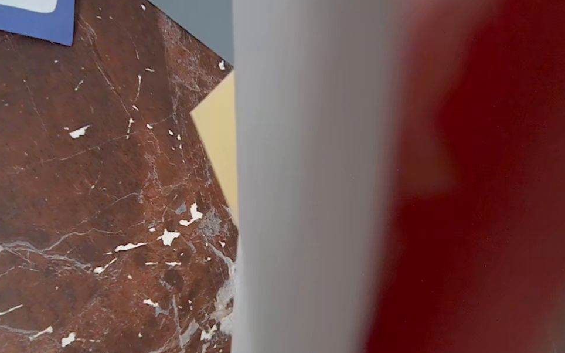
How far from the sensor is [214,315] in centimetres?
25.9

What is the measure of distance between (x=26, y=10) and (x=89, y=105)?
0.06 m

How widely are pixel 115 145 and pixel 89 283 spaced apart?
0.08m

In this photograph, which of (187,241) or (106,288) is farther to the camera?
(187,241)

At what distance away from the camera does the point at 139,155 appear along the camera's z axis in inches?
10.17

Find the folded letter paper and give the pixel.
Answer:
(312, 169)

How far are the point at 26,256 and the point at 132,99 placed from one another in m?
0.11

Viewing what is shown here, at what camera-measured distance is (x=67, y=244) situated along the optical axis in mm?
226

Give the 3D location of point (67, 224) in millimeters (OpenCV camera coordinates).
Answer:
(-131, 28, 228)

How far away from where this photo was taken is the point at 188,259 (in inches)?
10.20

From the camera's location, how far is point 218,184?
281 millimetres

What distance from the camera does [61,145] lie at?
0.24 meters

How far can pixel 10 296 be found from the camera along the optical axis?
0.676 feet

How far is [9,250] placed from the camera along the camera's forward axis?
211 millimetres

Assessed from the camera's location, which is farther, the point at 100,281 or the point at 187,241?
the point at 187,241

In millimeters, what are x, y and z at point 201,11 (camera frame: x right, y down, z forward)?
(-62, -113, 303)

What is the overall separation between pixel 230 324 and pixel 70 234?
0.385 feet
